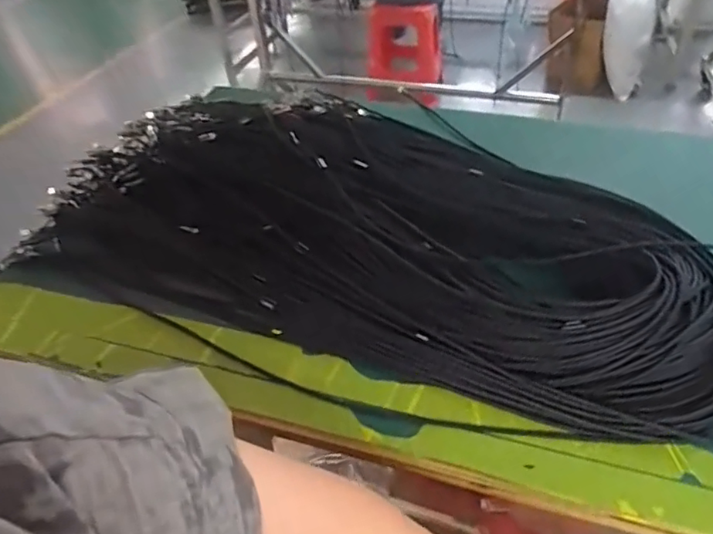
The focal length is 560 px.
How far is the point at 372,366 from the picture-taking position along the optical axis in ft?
1.643

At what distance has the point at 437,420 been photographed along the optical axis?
458 millimetres

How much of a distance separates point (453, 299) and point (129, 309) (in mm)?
335

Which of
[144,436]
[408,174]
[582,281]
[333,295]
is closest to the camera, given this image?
[144,436]

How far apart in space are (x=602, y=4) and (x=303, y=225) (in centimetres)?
200.7

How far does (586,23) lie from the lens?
2.173 m

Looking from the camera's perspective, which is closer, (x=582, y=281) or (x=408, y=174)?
(x=582, y=281)

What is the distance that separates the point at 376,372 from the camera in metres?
0.496

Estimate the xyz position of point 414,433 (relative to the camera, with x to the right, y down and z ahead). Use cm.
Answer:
(4.8, 13.5, 45.3)

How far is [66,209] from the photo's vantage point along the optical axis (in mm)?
725

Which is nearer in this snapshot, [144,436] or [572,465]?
[144,436]

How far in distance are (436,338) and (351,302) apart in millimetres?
96

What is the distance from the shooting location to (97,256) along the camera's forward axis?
0.654m

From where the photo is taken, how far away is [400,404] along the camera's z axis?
0.474m

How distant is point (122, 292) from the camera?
61.8cm

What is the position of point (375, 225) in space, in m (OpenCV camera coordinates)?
(0.021, -0.044, 0.599)

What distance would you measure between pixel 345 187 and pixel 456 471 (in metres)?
0.356

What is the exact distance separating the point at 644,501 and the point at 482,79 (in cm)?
250.6

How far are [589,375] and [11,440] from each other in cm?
39.3

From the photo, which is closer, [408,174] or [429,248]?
[429,248]

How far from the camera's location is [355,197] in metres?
0.647

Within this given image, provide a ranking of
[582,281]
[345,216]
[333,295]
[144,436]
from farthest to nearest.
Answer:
[345,216] → [333,295] → [582,281] → [144,436]

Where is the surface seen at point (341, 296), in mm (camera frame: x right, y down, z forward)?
(-14, 29, 553)
